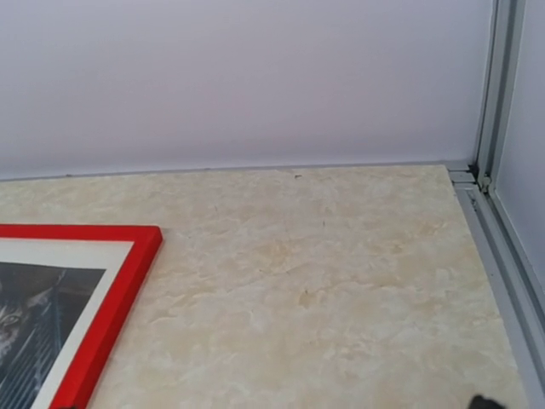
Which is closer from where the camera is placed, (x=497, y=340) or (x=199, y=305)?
(x=497, y=340)

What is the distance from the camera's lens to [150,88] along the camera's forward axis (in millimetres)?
586

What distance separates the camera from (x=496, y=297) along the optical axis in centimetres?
38.1

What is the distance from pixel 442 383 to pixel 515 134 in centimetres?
34.4

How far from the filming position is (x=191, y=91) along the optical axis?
583 mm

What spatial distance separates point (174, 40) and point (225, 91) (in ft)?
0.313

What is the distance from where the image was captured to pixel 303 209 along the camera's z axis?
518mm

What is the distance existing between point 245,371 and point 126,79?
43.2cm

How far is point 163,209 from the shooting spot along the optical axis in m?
0.551

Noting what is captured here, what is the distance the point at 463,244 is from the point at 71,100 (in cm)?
56.6

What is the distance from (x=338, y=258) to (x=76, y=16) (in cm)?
46.5

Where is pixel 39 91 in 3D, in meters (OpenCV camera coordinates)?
(-0.349, -0.173, 0.606)

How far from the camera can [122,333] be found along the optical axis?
38.8cm

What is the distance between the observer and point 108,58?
565mm

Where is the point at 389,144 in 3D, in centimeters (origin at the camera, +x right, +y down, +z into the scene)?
(17.0, -8.5, 59.4)

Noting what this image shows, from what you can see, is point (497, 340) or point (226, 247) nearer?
point (497, 340)

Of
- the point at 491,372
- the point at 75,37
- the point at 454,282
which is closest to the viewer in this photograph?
the point at 491,372

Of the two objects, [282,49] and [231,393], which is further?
[282,49]

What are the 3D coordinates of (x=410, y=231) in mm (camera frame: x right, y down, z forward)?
(157, 29, 464)

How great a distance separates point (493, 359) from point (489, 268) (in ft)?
0.387

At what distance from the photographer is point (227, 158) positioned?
63.7cm

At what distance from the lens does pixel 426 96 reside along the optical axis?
21.54 inches

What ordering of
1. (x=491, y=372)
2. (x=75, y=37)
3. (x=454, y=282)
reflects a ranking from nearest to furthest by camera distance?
(x=491, y=372)
(x=454, y=282)
(x=75, y=37)
